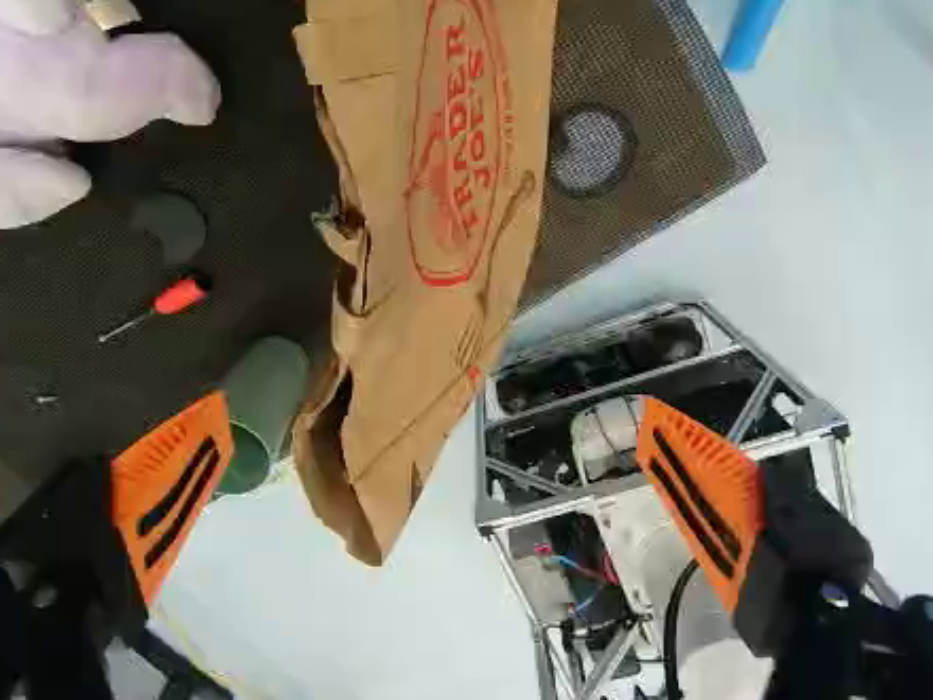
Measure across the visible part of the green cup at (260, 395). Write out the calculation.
True size ≈ 16.8 cm
Opposite edges: (228, 493), (280, 338)
Apparent size = √((280 - 228)² + (493 - 338)²) = 163 px
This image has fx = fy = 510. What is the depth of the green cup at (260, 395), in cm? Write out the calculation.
Depth = focal length × true size / apparent size = 510 × 16.8 / 163 = 52.6 cm
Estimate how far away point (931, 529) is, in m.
1.40
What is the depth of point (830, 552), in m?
0.11
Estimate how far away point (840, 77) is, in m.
1.01
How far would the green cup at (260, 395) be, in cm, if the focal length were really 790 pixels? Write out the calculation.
Depth = focal length × true size / apparent size = 790 × 16.8 / 163 = 81.4 cm
